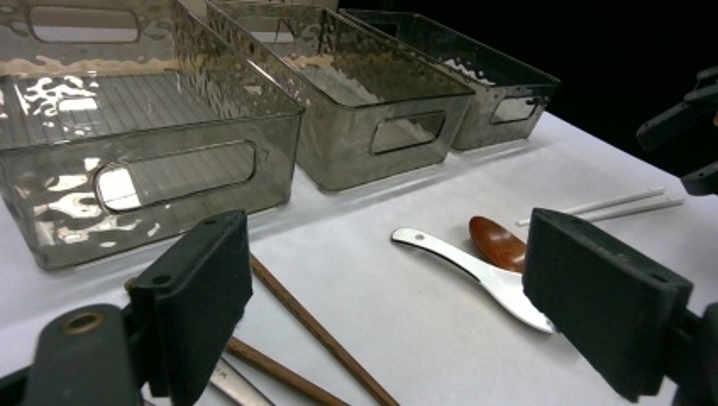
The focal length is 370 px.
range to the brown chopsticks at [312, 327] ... 196 millimeters
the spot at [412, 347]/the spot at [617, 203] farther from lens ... the spot at [617, 203]
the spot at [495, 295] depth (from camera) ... 234 millimeters
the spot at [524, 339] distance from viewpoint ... 224 millimeters
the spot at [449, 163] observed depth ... 380 millimeters
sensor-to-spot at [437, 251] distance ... 250 millimeters
